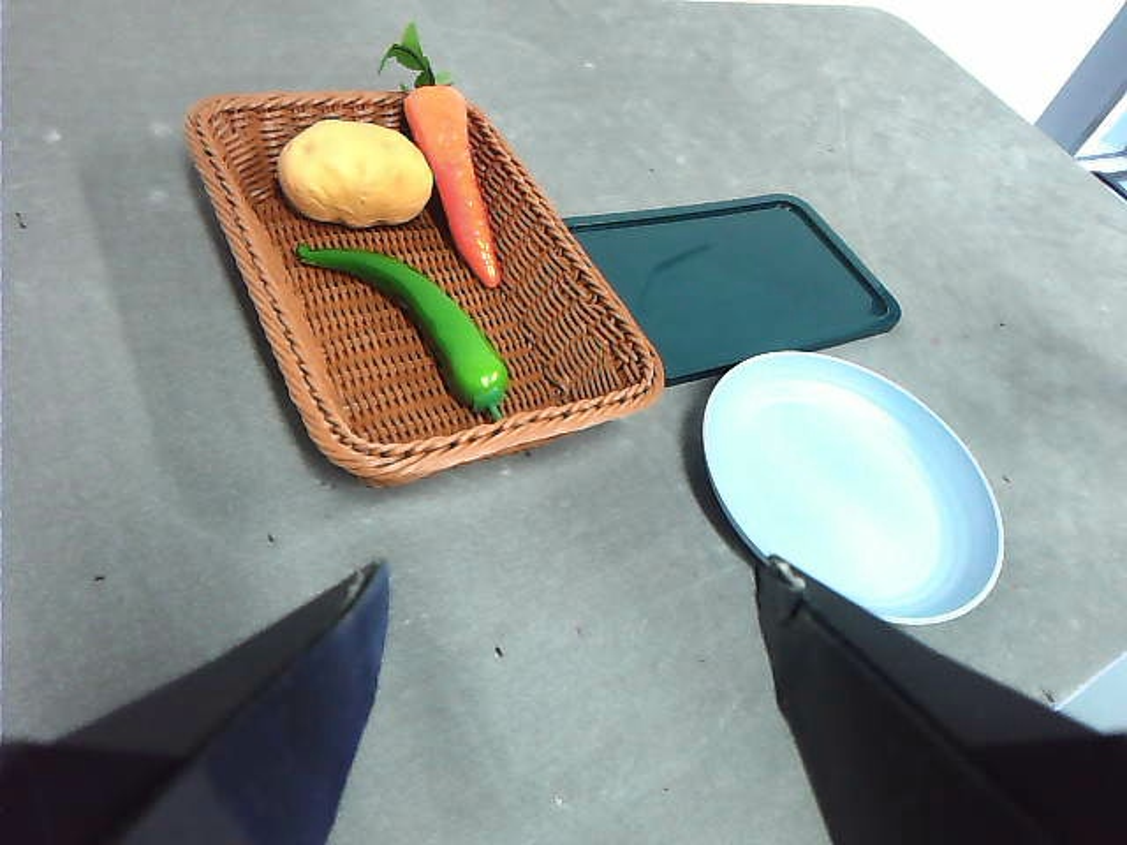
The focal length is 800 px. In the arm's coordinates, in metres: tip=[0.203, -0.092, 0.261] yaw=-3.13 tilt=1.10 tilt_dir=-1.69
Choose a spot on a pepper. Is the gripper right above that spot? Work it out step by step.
Pepper: at (462, 347)
Spot straight below the gripper: below the picture
Error right in the picture: about -0.016 m
Error up in the picture: about 0.264 m
Picture right, in the arm's axes = (cos(yaw), sin(yaw)) = (cos(-3.13), sin(-3.13)) = (-1.000, -0.012)
Picture up, in the arm's axes = (-sin(yaw), cos(yaw)) = (0.012, -1.000)
Move = error right * picture right + error up * picture up = -0.016 * (-1.000, -0.012) + 0.264 * (0.012, -1.000) = (0.019, -0.264) m
Target = tip + move = (0.203, -0.092) + (0.019, -0.264) = (0.222, -0.356) m
Distance to move = sqrt(0.019^2 + (-0.264)^2) = 0.265 m
Lined up (within 0.02 m)? 0.265 >= 0.02, so no
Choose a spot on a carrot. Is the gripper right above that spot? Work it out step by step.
Carrot: at (453, 159)
Spot straight below the gripper: below the picture
Error right in the picture: about -0.038 m
Error up in the picture: about 0.407 m
Picture right, in the arm's axes = (cos(yaw), sin(yaw)) = (cos(-3.13), sin(-3.13)) = (-1.000, -0.012)
Picture up, in the arm's axes = (-sin(yaw), cos(yaw)) = (0.012, -1.000)
Move = error right * picture right + error up * picture up = -0.038 * (-1.000, -0.012) + 0.407 * (0.012, -1.000) = (0.043, -0.407) m
Target = tip + move = (0.203, -0.092) + (0.043, -0.407) = (0.246, -0.499) m
Distance to move = sqrt(0.043^2 + (-0.407)^2) = 0.409 m
Lined up (within 0.02 m)? 0.409 >= 0.02, so no
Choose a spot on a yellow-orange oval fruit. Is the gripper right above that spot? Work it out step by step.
Yellow-orange oval fruit: at (354, 173)
Spot straight below the gripper: below the picture
Error right in the picture: about -0.093 m
Error up in the picture: about 0.370 m
Picture right, in the arm's axes = (cos(yaw), sin(yaw)) = (cos(-3.13), sin(-3.13)) = (-1.000, -0.012)
Picture up, in the arm's axes = (-sin(yaw), cos(yaw)) = (0.012, -1.000)
Move = error right * picture right + error up * picture up = -0.093 * (-1.000, -0.012) + 0.370 * (0.012, -1.000) = (0.097, -0.369) m
Target = tip + move = (0.203, -0.092) + (0.097, -0.369) = (0.300, -0.461) m
Distance to move = sqrt(0.097^2 + (-0.369)^2) = 0.382 m
Lined up (within 0.02 m)? 0.382 >= 0.02, so no
